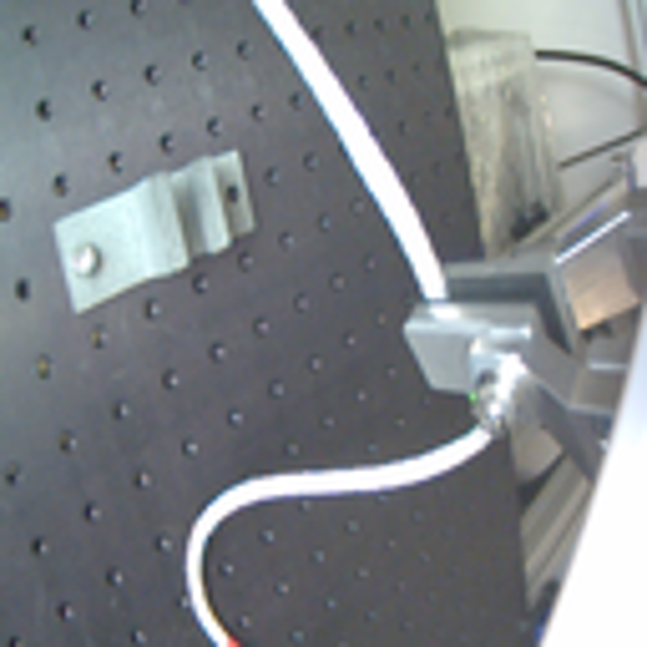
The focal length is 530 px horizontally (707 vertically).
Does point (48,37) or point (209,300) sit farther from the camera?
Point (209,300).
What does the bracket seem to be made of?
The bracket seems to be made of metal.
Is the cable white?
Yes, the cable is white.
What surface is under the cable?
The cable is over a dark board with rows of small holes.
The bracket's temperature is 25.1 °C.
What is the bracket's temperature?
The bracket's temperature is 25.1 °C.
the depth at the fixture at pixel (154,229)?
7.9 inches.
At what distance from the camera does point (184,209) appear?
8.9 inches.
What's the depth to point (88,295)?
7.9 inches.
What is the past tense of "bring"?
The past tense of "bring" is "brought".
